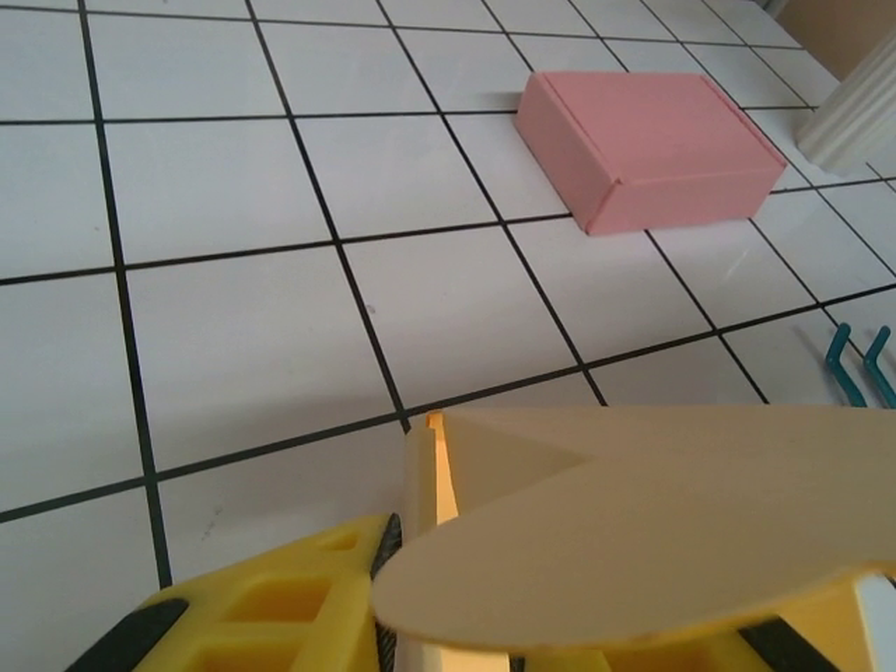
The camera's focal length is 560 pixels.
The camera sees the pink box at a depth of 33 cm.
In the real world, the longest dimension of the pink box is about 17 cm.
